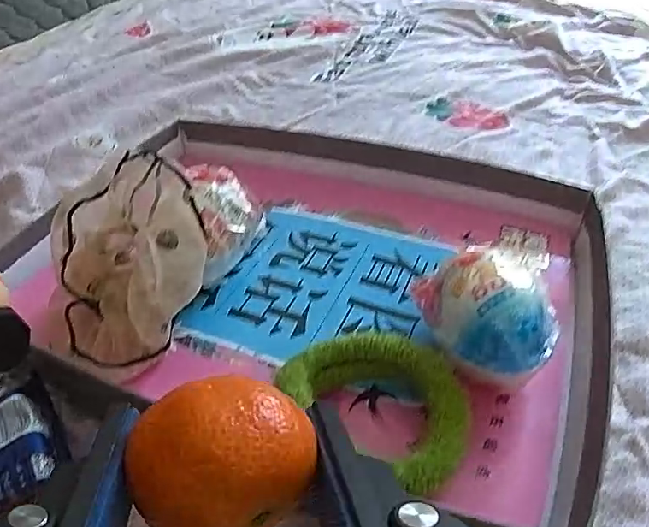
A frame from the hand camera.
Of point (444,27) and point (632,240), the one sitting further away is point (444,27).
distance from point (217,435) to point (632,240) is roughly 0.317 m
Point (217,435) is at a depth of 0.089 m.
Depth-wise, of point (492,23) and point (209,94), the nearer is point (209,94).
